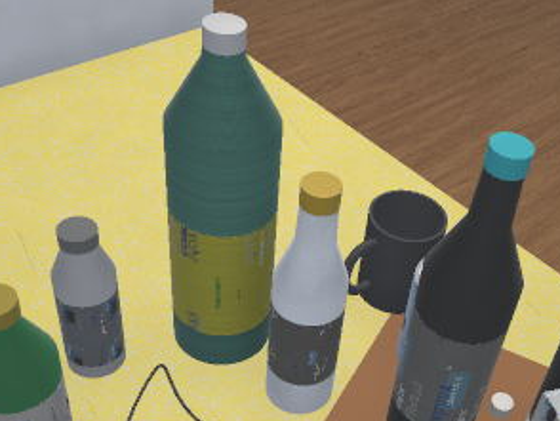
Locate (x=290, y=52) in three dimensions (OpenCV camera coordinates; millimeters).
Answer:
(40, -513, 2793)

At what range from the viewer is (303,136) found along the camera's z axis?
1.040m

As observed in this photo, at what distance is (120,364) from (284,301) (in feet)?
0.633

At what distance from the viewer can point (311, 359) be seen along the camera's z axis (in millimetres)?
670

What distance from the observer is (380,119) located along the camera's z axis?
253.5 centimetres

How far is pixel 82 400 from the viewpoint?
0.721 m

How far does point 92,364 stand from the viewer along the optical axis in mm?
728

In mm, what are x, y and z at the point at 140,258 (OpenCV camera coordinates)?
(-138, 49, 858)

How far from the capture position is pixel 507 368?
2.516ft

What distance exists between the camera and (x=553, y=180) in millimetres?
2359

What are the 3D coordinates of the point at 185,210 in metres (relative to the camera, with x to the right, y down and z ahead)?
(-0.071, 0.001, 0.652)

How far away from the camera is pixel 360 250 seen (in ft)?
2.503

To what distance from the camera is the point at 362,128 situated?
2.489 meters
